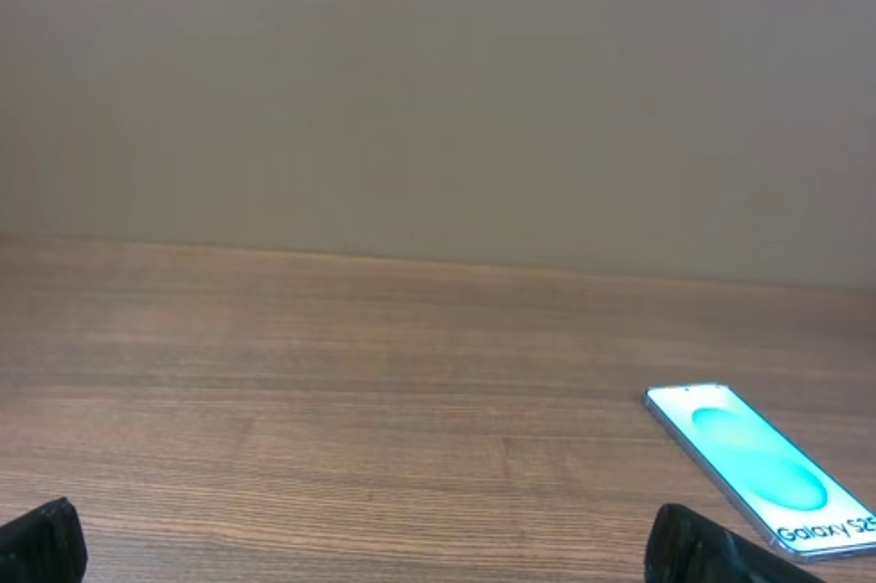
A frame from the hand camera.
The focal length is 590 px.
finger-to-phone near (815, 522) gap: 342 mm
